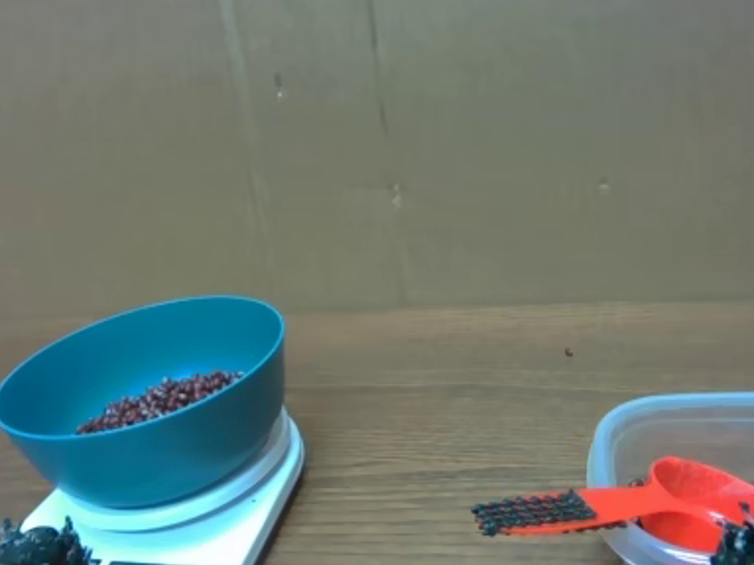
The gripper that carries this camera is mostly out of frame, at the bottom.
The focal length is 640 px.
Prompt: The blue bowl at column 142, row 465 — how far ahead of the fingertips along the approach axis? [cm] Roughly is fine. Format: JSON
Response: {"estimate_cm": 19}

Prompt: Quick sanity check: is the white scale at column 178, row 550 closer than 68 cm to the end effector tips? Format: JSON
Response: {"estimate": true}

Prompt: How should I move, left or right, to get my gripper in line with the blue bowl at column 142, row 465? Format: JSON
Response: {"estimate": "left"}

